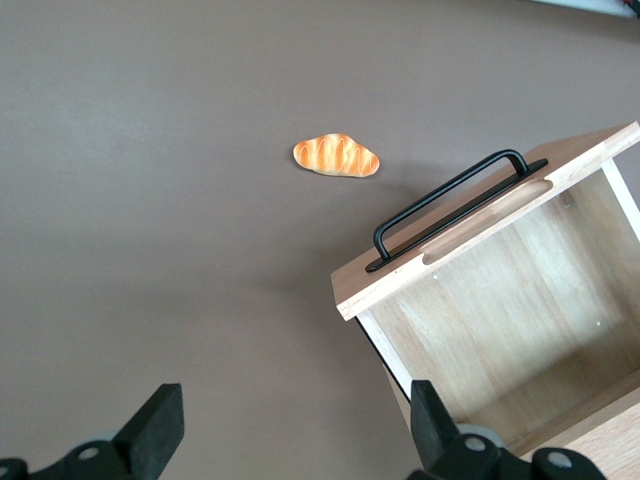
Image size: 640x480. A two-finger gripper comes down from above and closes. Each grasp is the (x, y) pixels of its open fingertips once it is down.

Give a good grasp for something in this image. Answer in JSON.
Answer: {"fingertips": [[336, 129], [336, 182]]}

